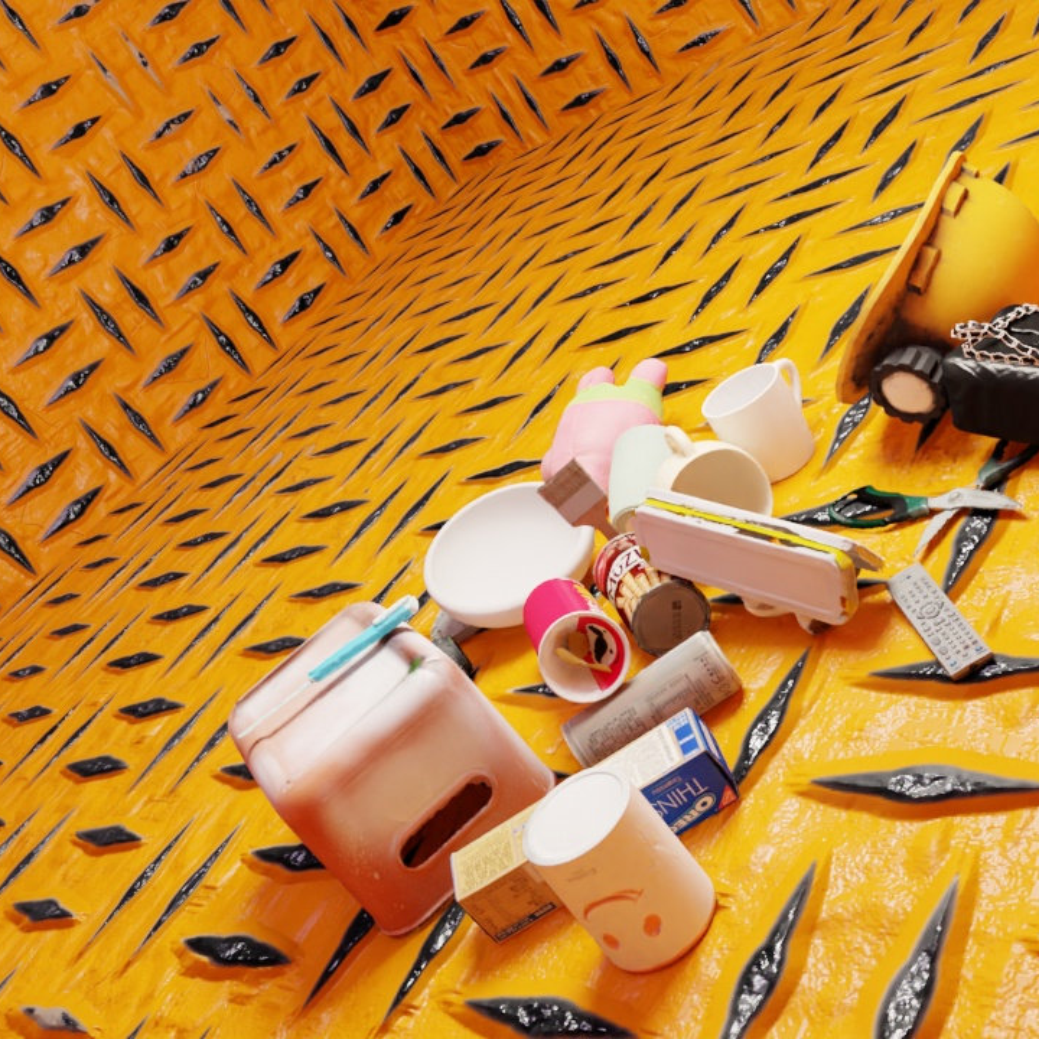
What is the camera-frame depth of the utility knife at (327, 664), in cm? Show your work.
Opposite edges: (242, 743), (415, 597)
Actual span across the line of sight: about 18.1 cm
Apparent span = sqrt((415 - 242)^2 + (743 - 597)^2) = 226 px
Focal length: about 1320 px
Depth = focal length * actual span / apparent span = 1320 * 18.1 / 226 = 105.7 cm
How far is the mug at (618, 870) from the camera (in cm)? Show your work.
Opposite edges: (552, 790), (686, 952)
Actual span across the line of sight: about 13.3 cm
Apparent span = sqrt((686 - 552)^2 + (952 - 790)^2) = 210 px
Depth = focal length * actual span / apparent span = 1320 * 13.3 / 210 = 83.6 cm
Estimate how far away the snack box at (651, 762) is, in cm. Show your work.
Opposite edges: (460, 907), (719, 745)
Actual span across the line of sight: about 21.5 cm
Apparent span = sqrt((719 - 460)^2 + (907 - 745)^2) = 305 px
Depth = focal length * actual span / apparent span = 1320 * 21.5 / 305 = 93.0 cm
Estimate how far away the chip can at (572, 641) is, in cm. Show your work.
Opposite edges: (573, 580), (574, 703)
Actual span across the line of sight: about 10.2 cm
Apparent span = sqrt((574 - 573)^2 + (703 - 580)^2) = 123 px
Depth = focal length * actual span / apparent span = 1320 * 10.2 / 123 = 109.5 cm
